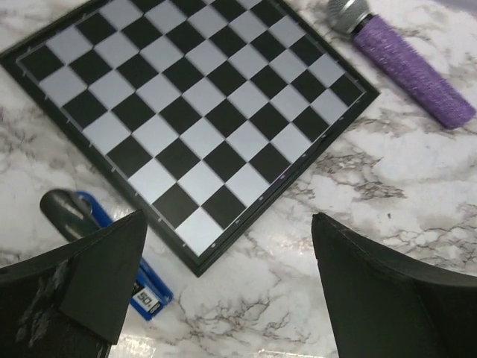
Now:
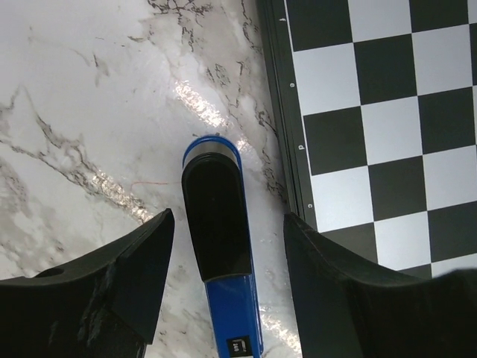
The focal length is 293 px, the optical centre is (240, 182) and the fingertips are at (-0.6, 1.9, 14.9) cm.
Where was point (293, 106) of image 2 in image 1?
[97, 154]
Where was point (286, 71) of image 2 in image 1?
[84, 141]
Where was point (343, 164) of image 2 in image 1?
[140, 164]
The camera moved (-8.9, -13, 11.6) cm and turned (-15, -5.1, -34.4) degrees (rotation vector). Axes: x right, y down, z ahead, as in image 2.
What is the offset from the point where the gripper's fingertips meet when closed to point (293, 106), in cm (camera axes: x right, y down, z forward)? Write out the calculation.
In image 1: (97, 154)
Lens distortion: small
Corrected for the turn = (97, 154) rotated by (15, 5.1, 34.4) degrees = (181, 4)
Parallax in x = 181 - 293 = -112 px
Pixels from centre = 181 - 240 = -59 px
Depth = (focal length * move right - pixels from centre * move ahead) / parallax = (293 * (-8.9) - (-59) * 11.6) / (-112) = (-2607.7 - (-684.4)) / (-112) = -1923.3 / (-112) = 17.2 cm
Right of the camera = (x - centre x) * depth / focal length = (293 - 240) * 17.2 / 293 = 3.1 cm
Down from the camera = (y - centre y) * depth / focal length = (106 - 182) * 17.2 / 293 = -4.5 cm
From the fingertips = (right, down, depth) - fingertips = (3.1, -4.5, 17.2) - (-0.6, 1.9, 14.9) = (3.7, -6.4, 2.3) cm
Between the fingers? no
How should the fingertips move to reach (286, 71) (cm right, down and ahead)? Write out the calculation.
In image 1: (84, 141)
Lens distortion: small
Corrected for the turn = (84, 141) rotated by (15, 5.1, 34.4) degrees = (176, -17)
Parallax in x = 176 - 286 = -110 px
Pixels from centre = 176 - 240 = -64 px
Depth = (focal length * move right - pixels from centre * move ahead) / parallax = (293 * (-8.9) - (-64) * 11.6) / (-110) = (-2607.7 - (-742.4)) / (-110) = -1865.3 / (-110) = 17.0 cm
Right of the camera = (x - centre x) * depth / focal length = (286 - 240) * 17.0 / 293 = 2.7 cm
Down from the camera = (y - centre y) * depth / focal length = (71 - 182) * 17.0 / 293 = -6.4 cm
From the fingertips = (right, down, depth) - fingertips = (2.7, -6.4, 17.0) - (-0.6, 1.9, 14.9) = (3.3, -8.3, 2.1) cm
Between the fingers? no
